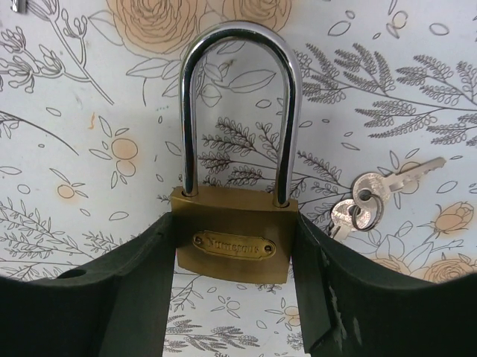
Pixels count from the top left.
The Euclidean distance from the gripper fingertips to the brass padlock @ (234,233) is 2 centimeters.
The left-right offset of the small key @ (371,182) with respect to the end effector is 7 centimeters right.
The forward offset of the small key @ (371,182) from the gripper's fingertips along the tool axis is 1 centimeter.
